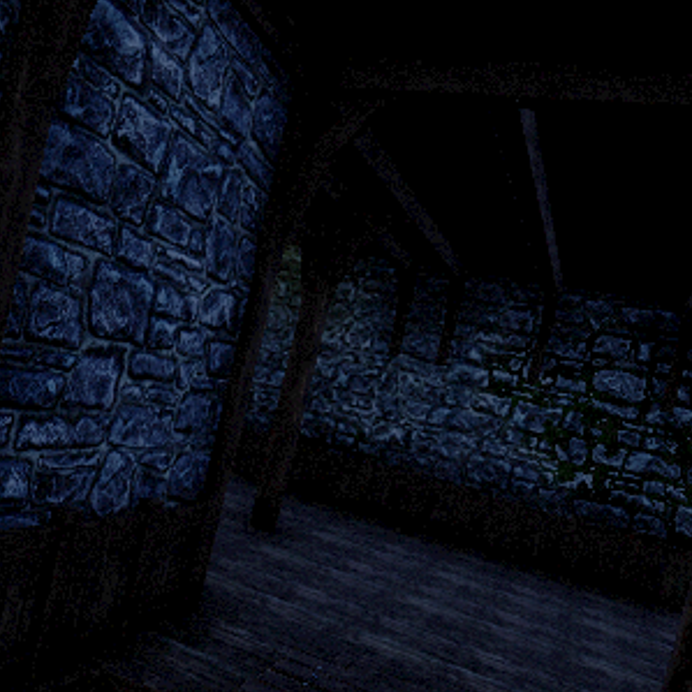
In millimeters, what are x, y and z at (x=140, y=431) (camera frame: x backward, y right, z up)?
(-5263, -1535, -634)

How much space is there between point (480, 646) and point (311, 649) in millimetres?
2283

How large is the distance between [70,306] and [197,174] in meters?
1.57

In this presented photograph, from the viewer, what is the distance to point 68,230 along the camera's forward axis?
417cm

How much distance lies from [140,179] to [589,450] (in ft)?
36.5

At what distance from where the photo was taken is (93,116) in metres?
4.21

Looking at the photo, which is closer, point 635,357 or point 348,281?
point 635,357

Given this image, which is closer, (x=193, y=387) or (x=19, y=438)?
(x=19, y=438)

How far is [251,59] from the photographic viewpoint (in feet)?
19.0

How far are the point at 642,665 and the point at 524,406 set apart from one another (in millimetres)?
6068

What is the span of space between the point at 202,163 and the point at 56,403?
83.0 inches

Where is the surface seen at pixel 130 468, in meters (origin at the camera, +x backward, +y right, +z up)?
(-5.24, -1.60, -0.91)

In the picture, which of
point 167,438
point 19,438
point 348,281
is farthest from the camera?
point 348,281

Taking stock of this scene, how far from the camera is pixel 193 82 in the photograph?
510cm

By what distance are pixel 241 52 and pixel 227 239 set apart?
1.38 meters

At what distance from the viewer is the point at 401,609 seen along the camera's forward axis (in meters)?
8.40

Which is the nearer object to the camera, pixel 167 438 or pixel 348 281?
pixel 167 438

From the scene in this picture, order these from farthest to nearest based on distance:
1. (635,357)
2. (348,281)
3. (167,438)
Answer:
(348,281)
(635,357)
(167,438)

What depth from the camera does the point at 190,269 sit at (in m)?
5.52

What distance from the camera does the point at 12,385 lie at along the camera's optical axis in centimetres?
395

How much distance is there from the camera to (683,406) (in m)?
13.6

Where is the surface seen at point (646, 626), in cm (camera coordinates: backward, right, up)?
(-1099, 421, -404)

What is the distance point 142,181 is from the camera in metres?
4.76
